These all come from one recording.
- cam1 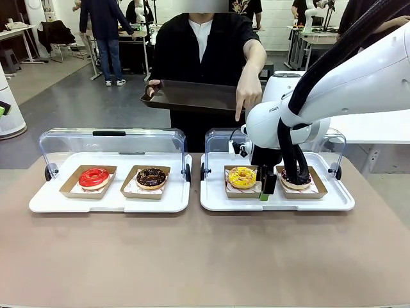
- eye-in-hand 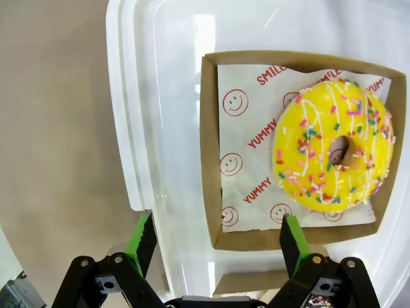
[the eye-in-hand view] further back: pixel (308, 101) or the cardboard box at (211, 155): the cardboard box at (211, 155)
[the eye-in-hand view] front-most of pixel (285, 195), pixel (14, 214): pixel (285, 195)
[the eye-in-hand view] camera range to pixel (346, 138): 15 cm
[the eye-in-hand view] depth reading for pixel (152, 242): 13 cm
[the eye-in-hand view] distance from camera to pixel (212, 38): 14 cm
